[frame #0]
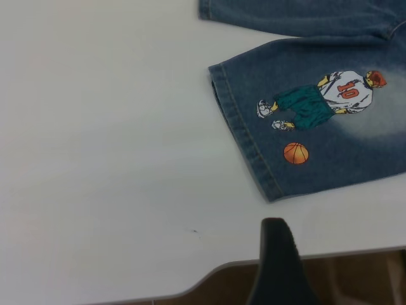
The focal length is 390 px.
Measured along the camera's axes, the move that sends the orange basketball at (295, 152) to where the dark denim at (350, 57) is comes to 3.1 in right, 4.4 in up and 2.4 in forward.
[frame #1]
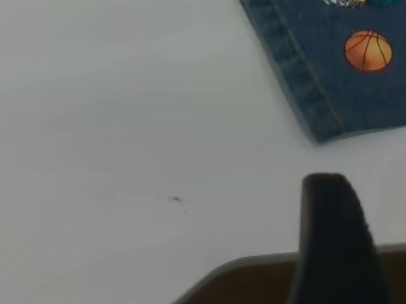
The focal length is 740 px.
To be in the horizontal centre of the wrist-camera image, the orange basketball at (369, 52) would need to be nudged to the left.
